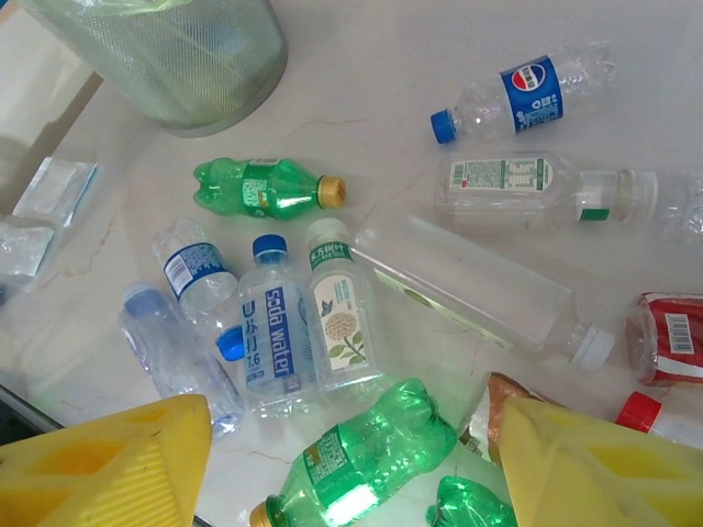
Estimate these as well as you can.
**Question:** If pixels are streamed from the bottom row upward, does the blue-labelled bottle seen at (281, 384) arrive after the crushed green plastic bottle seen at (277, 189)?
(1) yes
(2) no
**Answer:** (2)

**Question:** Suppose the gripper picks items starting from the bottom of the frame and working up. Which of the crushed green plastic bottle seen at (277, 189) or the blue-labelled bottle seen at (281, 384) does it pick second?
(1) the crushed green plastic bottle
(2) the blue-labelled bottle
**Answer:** (1)

